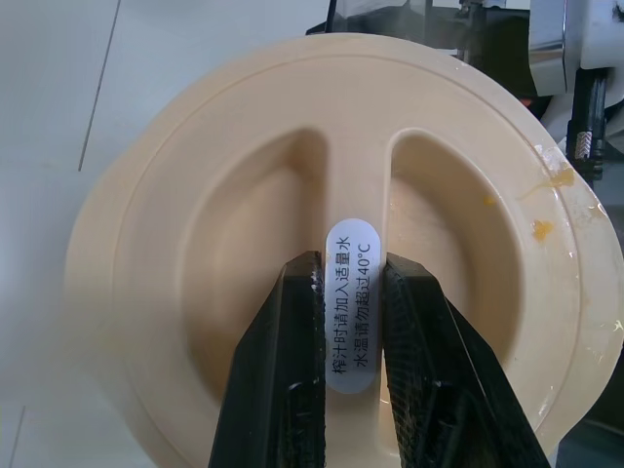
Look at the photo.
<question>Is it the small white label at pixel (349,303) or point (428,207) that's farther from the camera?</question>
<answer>Point (428,207)</answer>
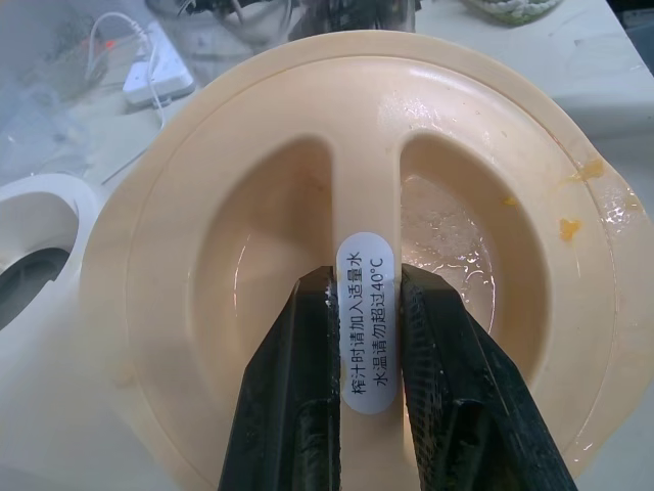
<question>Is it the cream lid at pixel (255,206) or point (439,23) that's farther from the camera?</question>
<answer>Point (439,23)</answer>
